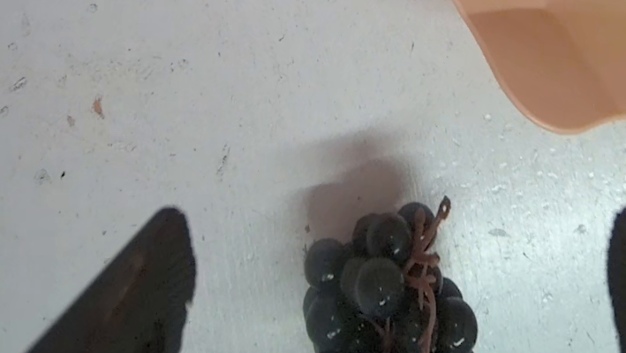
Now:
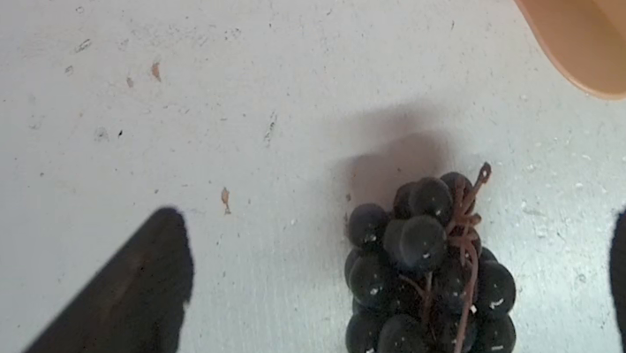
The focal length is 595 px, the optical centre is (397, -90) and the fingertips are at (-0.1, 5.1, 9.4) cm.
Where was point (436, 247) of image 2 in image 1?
[393, 292]
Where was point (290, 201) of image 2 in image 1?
[246, 235]
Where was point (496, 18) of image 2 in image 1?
[457, 36]
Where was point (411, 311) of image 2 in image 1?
out of view
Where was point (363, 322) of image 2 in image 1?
out of view
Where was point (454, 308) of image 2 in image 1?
[412, 352]
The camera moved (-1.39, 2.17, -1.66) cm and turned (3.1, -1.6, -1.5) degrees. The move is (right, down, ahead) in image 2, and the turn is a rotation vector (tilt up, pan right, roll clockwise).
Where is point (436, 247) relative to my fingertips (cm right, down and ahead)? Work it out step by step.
In image 1: (393, 292)
Lens distortion: small
Corrected for the turn = (393, 292) rotated by (-3.1, 1.6, 1.5) degrees = (399, 339)
Disparity in y = 339 − 247 = 92 px
Pixels from centre = 339 − (-90) = 429 px
Depth = (focal length × move down − pixels from centre × move ahead) / disparity = (595 × 2.17 − 429 × (-1.66)) / 92 = (1291.15 − (-712.14)) / 92 = 2003.29 / 92 = 21.8 cm
Right of the camera ≈ 1.4 cm
Down from the camera ≈ 11.6 cm
From the fingertips = (right, down, depth) − fingertips = (1.4, 11.6, 21.8) − (-0.1, 5.1, 9.4) = (1.5, 6.5, 12.4) cm
Between the fingers? no
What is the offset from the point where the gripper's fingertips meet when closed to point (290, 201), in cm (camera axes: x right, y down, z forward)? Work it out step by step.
In image 1: (246, 235)
Lens distortion: small
Corrected for the turn = (246, 235) rotated by (-3.1, 1.6, 1.5) degrees = (250, 272)
Disparity in y = 272 − 201 = 71 px
Pixels from centre = 272 − (-90) = 362 px
Depth = (focal length × move down − pixels from centre × move ahead) / disparity = (595 × 2.17 − 362 × (-1.66)) / 71 = (1291.15 − (-600.92)) / 71 = 1892.07 / 71 = 26.6 cm
Right of the camera ≈ -4.8 cm
Down from the camera ≈ 12.2 cm
From the fingertips = (right, down, depth) − fingertips = (-4.8, 12.2, 26.6) − (-0.1, 5.1, 9.4) = (-4.7, 7.1, 17.2) cm
Between the fingers? no
